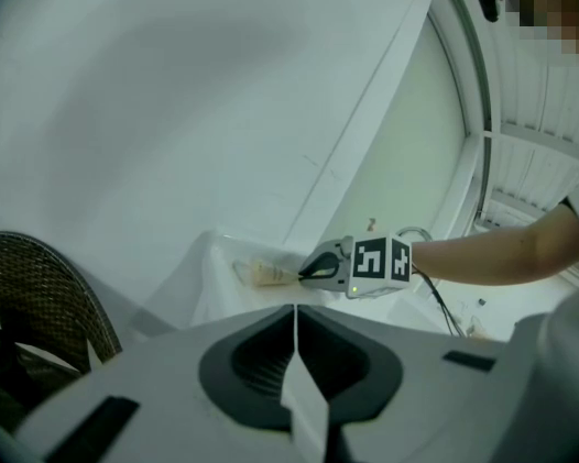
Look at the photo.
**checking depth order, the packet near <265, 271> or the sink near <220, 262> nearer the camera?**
the sink

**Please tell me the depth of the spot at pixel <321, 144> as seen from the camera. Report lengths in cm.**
30.9 cm

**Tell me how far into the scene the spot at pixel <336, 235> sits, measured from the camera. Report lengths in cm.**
65.7 cm

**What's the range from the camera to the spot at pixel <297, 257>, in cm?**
36.3 cm

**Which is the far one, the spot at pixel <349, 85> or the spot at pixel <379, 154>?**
the spot at pixel <379, 154>

